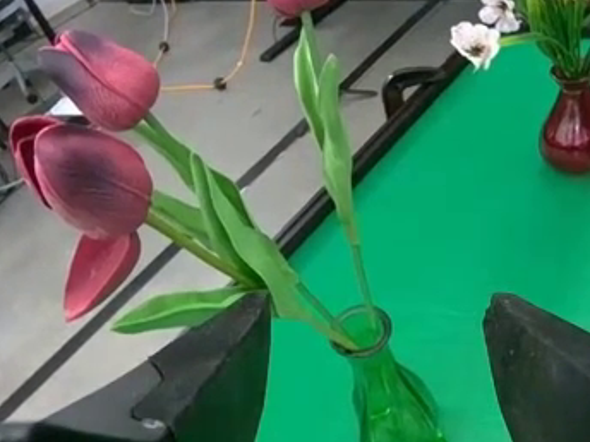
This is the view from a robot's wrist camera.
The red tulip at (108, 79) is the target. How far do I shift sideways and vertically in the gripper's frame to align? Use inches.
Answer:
3.5 in to the left, then 1.4 in up
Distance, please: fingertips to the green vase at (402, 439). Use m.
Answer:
0.272 m
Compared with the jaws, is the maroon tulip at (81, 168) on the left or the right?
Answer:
Left
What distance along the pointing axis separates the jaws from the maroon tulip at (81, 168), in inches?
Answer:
2.1 in
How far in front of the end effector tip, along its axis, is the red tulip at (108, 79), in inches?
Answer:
4.9 in
